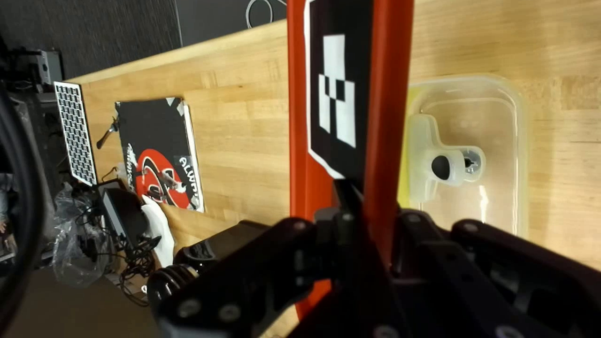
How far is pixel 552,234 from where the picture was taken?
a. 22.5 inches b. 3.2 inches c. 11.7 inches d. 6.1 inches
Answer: c
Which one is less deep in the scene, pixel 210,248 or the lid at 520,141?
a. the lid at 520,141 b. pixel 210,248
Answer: a
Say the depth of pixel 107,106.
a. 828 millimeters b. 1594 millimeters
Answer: a
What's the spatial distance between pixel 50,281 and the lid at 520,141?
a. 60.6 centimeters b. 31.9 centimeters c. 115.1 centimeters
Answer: c
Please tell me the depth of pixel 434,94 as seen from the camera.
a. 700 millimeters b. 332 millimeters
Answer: b
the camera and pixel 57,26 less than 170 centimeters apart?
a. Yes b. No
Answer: b
